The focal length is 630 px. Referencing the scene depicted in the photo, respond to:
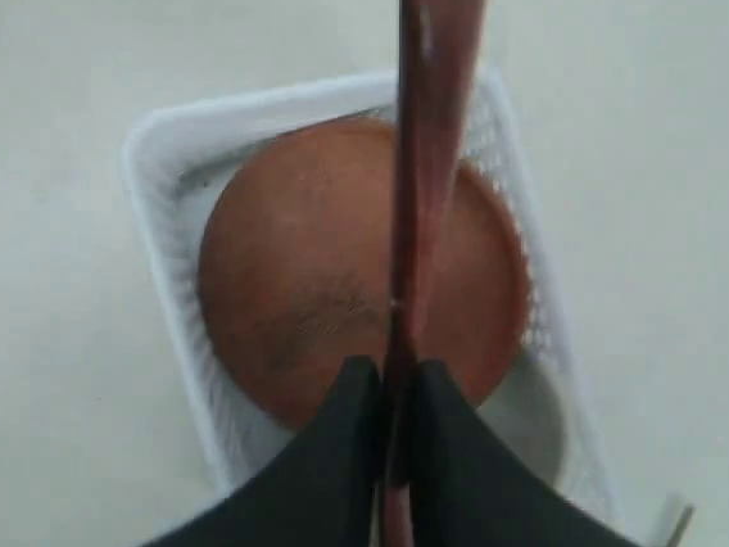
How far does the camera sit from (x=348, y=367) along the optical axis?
4.63 inches

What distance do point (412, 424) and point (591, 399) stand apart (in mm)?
274

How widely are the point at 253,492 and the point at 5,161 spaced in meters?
0.27

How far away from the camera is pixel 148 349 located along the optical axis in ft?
0.99

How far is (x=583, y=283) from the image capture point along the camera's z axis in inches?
14.17

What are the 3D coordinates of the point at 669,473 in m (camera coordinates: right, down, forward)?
(0.179, 0.117, 0.376)

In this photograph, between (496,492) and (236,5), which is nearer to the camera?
(496,492)

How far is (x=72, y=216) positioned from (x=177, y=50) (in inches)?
3.59

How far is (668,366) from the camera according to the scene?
0.38 m

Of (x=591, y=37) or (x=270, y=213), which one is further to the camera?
(x=591, y=37)

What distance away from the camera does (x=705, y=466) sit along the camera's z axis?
0.38 m

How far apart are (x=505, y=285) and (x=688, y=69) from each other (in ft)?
0.74

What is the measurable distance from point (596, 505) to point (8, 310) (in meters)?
0.32

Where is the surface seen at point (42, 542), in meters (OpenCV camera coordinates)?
(-0.144, 0.120, 0.295)

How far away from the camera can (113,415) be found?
30.0cm

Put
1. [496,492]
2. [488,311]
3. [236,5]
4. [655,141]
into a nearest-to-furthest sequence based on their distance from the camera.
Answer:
[496,492] → [488,311] → [236,5] → [655,141]

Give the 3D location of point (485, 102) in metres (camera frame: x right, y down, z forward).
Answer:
(0.052, -0.073, 0.267)

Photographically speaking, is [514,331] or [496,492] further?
[514,331]

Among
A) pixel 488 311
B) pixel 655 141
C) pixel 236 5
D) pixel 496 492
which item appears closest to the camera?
pixel 496 492

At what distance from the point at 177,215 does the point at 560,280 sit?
0.21 metres

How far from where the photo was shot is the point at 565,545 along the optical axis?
6.3 cm

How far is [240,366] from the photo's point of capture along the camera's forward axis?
0.27 meters

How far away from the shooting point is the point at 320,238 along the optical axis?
0.26 metres
